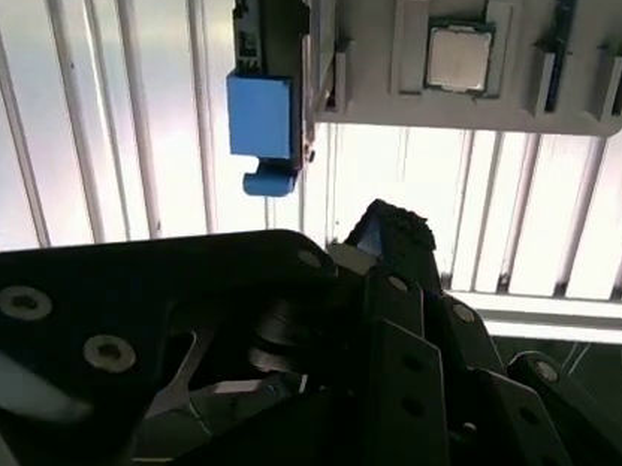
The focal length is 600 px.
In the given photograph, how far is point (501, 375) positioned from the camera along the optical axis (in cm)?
10.9

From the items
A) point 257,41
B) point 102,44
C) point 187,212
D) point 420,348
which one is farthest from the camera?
point 187,212

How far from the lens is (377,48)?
0.33 metres

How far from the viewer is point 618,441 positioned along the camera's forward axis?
0.320 feet

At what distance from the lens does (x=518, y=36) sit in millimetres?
320

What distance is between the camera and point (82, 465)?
71 millimetres

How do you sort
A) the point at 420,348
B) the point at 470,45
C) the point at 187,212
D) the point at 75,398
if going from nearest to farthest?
the point at 75,398 → the point at 420,348 → the point at 470,45 → the point at 187,212

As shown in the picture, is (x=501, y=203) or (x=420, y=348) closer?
(x=420, y=348)

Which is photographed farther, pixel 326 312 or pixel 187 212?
pixel 187 212

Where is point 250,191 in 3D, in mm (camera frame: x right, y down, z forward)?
(-21, -14, 211)

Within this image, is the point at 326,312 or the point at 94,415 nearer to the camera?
the point at 94,415

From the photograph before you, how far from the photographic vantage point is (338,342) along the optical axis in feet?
0.36

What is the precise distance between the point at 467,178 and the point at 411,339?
0.29 m

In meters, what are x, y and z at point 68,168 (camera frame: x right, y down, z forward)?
(-0.157, -0.042, 0.399)

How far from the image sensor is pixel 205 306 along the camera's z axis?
9.5cm

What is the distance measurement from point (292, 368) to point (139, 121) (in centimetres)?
30.5

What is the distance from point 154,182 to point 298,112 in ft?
0.72

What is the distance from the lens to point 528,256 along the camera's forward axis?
0.39 metres

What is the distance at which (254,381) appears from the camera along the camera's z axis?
0.11m

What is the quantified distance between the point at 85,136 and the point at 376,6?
0.649 ft

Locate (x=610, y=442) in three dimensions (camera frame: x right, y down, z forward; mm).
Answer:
(52, 36, 96)

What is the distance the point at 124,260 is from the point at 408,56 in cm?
26.9

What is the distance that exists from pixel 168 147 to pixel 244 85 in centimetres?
20.0
